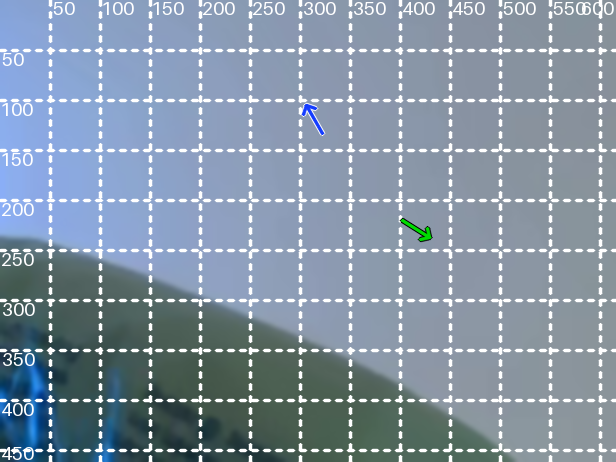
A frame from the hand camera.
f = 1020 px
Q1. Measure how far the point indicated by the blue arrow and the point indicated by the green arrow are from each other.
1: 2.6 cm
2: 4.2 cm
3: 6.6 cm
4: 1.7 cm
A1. 2

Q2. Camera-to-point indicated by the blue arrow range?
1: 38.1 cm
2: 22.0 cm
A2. 2

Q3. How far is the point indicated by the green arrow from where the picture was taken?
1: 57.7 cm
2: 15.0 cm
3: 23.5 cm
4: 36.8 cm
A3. 3

